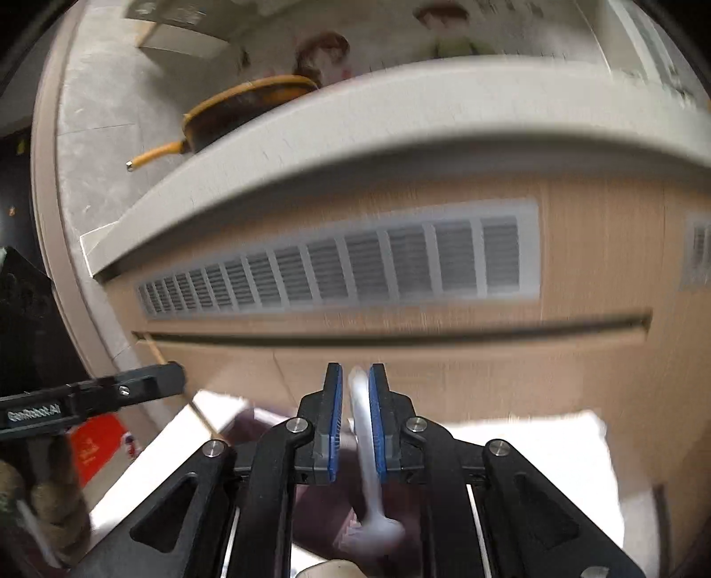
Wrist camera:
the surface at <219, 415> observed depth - 36.1 centimeters
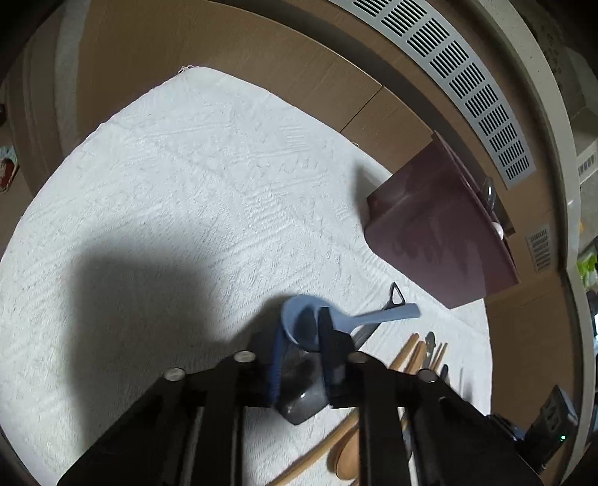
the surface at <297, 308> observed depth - 11.9 centimeters
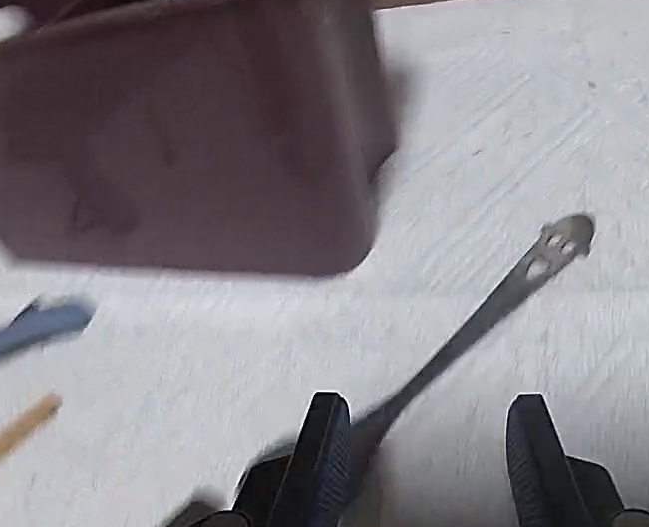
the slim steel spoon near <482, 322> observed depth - 17.6 centimeters
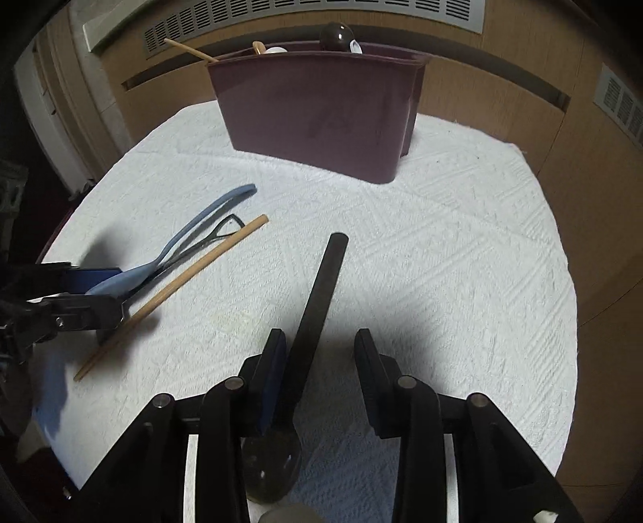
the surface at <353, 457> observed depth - 9.5 centimeters
